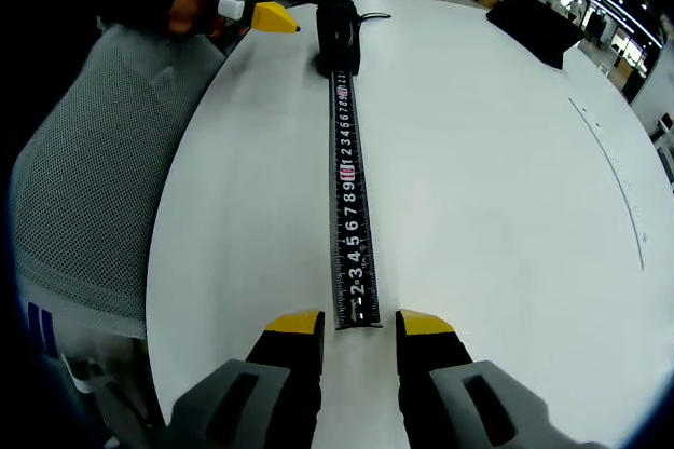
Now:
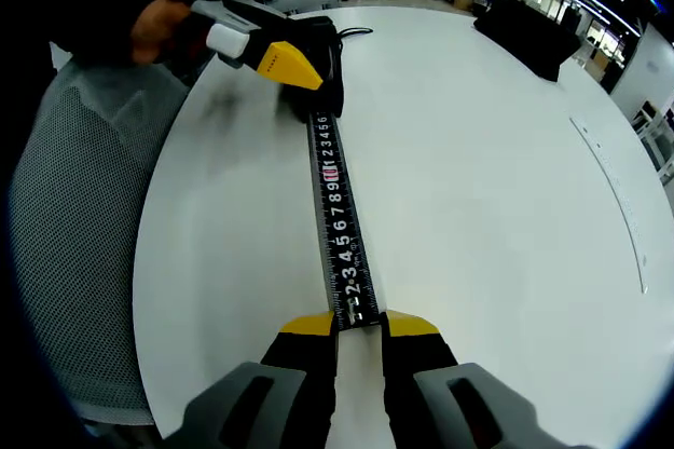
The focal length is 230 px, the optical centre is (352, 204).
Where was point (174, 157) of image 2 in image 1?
[213, 105]
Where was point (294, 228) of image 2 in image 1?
[315, 149]
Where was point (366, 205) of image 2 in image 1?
[374, 136]
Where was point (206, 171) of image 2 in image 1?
[243, 113]
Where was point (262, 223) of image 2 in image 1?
[289, 146]
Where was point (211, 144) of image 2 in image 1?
[249, 95]
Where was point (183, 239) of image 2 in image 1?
[218, 162]
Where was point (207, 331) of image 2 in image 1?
[225, 233]
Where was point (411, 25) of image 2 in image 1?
[428, 14]
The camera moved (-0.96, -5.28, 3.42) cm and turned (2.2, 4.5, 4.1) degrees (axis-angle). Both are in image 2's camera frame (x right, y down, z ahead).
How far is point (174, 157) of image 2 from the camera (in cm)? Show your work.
Match in image 1: (213, 105)
Lens distortion: too large to triangulate
Depth by eye ≈ 19.5 cm
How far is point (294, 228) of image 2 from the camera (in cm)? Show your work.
Match in image 1: (315, 149)
Lens distortion: small
Corrected for the turn = (315, 149) rotated by (-2.2, -4.5, -4.1) degrees = (293, 161)
Shift in y = 161 − 228 = -67 px
Pixels from centre = 161 − 204 = -43 px
Depth = (focal length × move down − pixels from centre × move ahead) ÷ shift = (230 × (-5.28) − (-43) × 3.42) ÷ (-67) = (-1214.4 − (-147.06)) ÷ (-67) = -1067.34 ÷ (-67) = 15.9 cm
